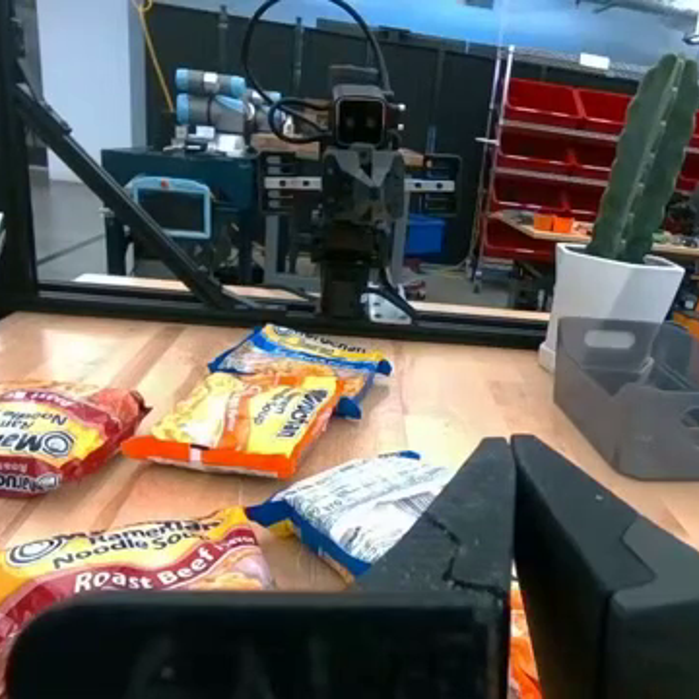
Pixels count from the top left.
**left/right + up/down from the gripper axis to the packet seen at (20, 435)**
27.3 cm to the left, 12.8 cm down

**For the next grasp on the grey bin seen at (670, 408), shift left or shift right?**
Right

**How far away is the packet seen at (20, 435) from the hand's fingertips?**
Roughly 39.0 cm

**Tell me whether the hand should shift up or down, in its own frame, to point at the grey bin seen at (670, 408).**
Down

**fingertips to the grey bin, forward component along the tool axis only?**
Roughly 33.5 cm

